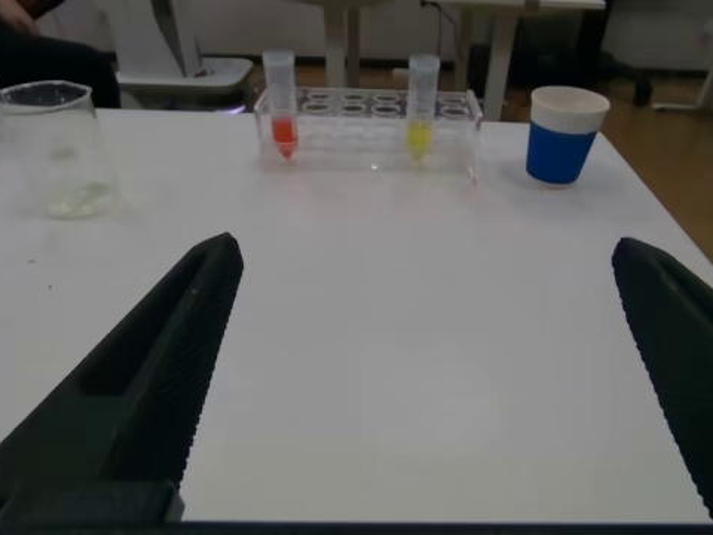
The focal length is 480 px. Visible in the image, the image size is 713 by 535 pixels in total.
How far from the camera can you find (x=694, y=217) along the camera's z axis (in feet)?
5.905

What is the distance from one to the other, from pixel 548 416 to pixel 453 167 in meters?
0.328

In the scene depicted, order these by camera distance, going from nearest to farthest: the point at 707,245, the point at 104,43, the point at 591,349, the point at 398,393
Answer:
the point at 398,393 < the point at 591,349 < the point at 707,245 < the point at 104,43

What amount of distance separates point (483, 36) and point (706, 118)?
1381 millimetres

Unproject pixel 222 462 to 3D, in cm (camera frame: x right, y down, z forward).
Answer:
(-7.6, 11.2, 28.0)

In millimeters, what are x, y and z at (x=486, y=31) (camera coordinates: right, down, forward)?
(796, -1435, 2894)

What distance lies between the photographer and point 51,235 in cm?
45.9

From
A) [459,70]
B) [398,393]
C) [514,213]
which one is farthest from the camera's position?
[459,70]

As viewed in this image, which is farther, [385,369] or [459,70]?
[459,70]

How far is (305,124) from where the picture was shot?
1.736 ft

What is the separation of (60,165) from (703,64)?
4056 mm

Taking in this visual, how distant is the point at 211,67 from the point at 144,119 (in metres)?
1.839

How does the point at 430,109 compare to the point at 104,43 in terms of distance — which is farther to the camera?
the point at 104,43

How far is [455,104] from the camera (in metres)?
0.541

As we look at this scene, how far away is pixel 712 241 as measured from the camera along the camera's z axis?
1.671 m

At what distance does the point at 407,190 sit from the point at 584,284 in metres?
0.209

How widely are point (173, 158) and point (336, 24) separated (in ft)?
4.421

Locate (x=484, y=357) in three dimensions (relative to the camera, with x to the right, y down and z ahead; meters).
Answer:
(0.092, 0.064, 0.337)

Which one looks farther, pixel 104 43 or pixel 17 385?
pixel 104 43

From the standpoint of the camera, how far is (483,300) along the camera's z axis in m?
0.381

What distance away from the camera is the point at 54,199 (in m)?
0.466

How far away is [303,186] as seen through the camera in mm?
527

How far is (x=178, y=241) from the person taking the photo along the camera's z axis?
1.480ft
